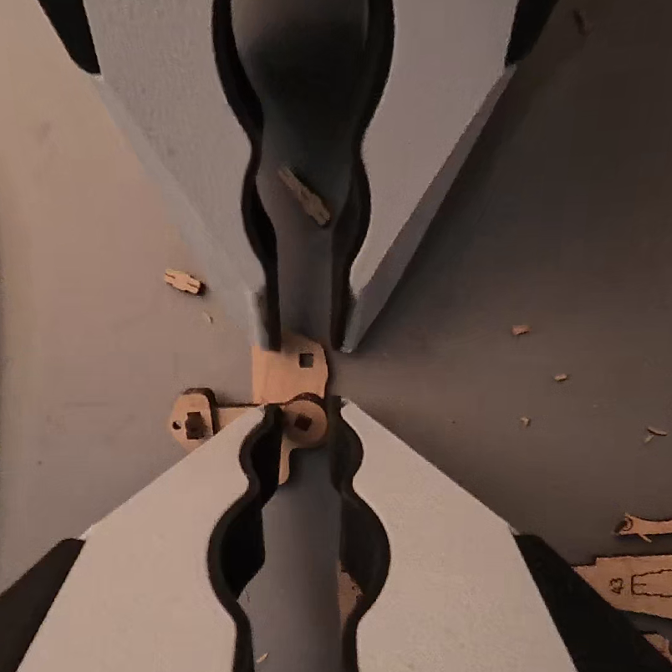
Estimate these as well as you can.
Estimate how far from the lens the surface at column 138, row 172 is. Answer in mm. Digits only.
170
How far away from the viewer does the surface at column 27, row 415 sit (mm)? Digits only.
168
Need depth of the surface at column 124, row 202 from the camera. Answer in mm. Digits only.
170
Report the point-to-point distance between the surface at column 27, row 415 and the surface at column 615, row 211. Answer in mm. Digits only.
148
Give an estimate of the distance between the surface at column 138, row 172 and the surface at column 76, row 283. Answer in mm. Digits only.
30
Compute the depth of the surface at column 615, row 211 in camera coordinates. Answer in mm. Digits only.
160
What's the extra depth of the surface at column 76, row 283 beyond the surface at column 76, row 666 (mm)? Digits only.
100
